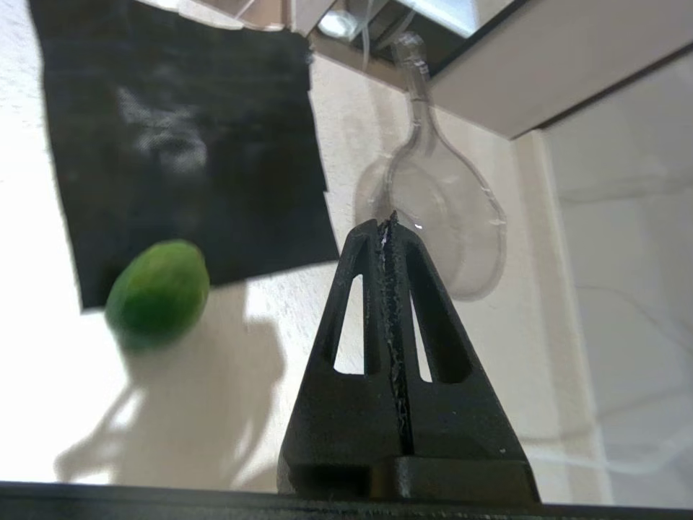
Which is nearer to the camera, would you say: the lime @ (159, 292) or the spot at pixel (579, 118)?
The lime @ (159, 292).
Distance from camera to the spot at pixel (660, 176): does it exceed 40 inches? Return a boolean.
False
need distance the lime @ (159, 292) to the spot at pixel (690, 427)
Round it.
59 centimeters.
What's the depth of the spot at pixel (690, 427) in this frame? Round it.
54 centimeters.
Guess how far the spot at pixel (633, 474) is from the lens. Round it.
58 centimeters.
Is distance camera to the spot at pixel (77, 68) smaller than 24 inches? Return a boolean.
True
